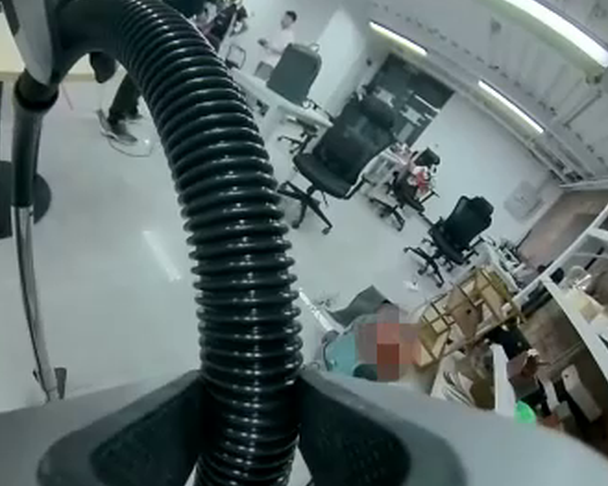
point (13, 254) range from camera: 29.4 inches
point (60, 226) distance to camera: 37.5 inches
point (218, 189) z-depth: 3.8 inches
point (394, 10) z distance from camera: 162.1 inches
